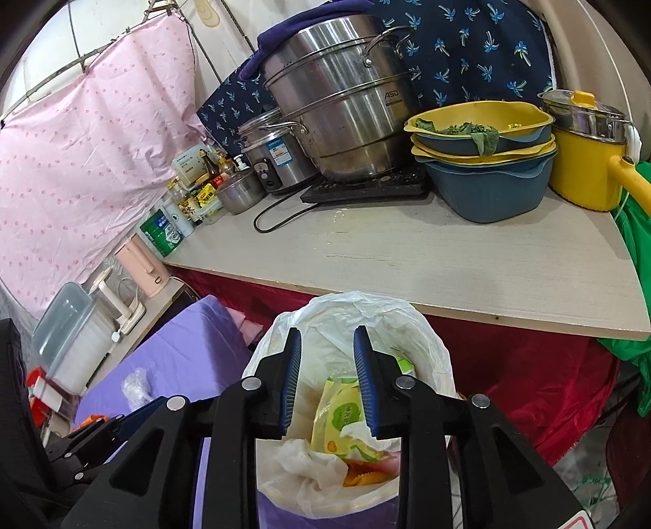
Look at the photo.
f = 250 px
Question: Camera distance of the steel steamer pot at (346, 106) (metres)?
Answer: Approx. 0.350m.

Question: Camera distance of the spot at pixel (202, 410) (metres)?
Answer: Approx. 0.070m.

Question: Camera distance of the spot at pixel (172, 145) (metres)?
Answer: Approx. 0.954m.

Question: Camera distance of the spot at pixel (334, 230) (metres)?
Answer: Approx. 0.455m.

Question: Camera distance of the spot at pixel (333, 288) (metres)?
Answer: Approx. 0.340m.

Question: Camera distance of the spot at pixel (274, 166) (metres)?
Answer: Approx. 0.661m.

Question: What's the distance between the spot at pixel (334, 230) and the steel steamer pot at (346, 106) (metres)?
Answer: Approx. 0.223m.

Question: Determine the distance from the spot at pixel (172, 145) to the spot at pixel (333, 288). (Unit: metres)
Answer: Approx. 1.184m.

